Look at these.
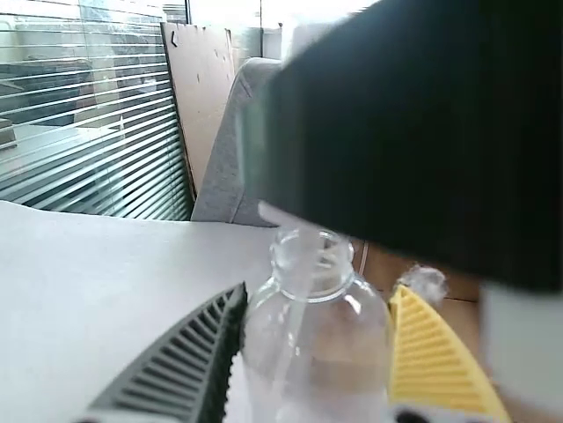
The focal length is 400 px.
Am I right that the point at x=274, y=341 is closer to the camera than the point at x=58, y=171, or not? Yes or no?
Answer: Yes
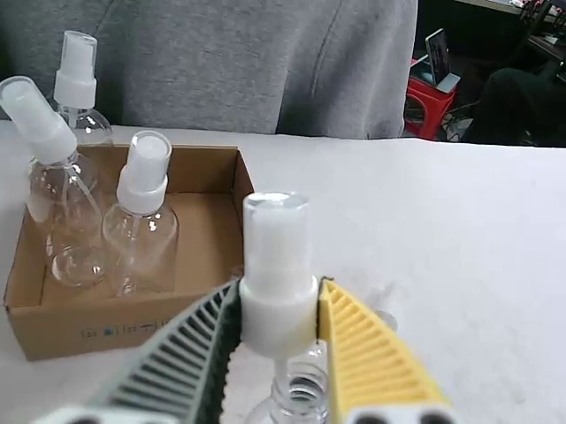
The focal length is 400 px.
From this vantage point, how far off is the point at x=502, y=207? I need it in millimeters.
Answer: 470 millimeters
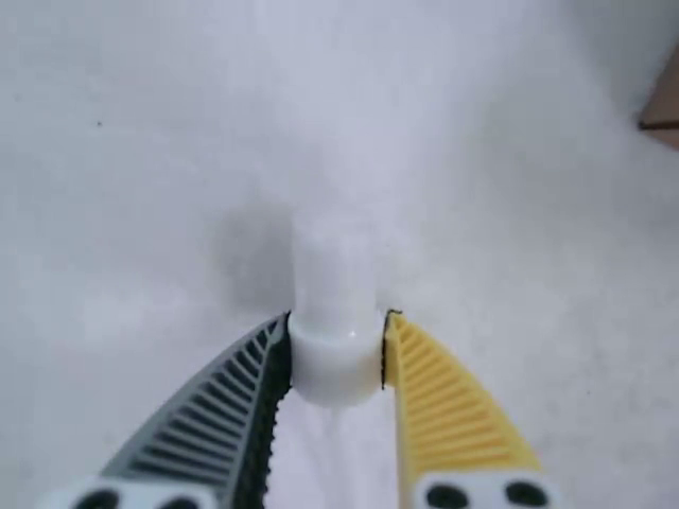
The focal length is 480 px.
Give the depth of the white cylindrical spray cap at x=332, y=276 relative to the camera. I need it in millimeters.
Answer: 108 millimeters
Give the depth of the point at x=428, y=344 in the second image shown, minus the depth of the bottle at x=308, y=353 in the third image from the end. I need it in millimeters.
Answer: 215 millimeters
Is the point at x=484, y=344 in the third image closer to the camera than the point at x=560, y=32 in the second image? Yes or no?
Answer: Yes
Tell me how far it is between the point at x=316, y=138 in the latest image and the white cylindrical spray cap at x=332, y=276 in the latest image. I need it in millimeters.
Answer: 38 millimeters
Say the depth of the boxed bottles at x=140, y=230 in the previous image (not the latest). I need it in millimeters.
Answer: 215 millimeters
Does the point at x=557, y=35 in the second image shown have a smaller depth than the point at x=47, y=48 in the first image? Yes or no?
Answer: No
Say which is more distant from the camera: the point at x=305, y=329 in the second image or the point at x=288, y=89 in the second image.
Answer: The point at x=288, y=89 in the second image
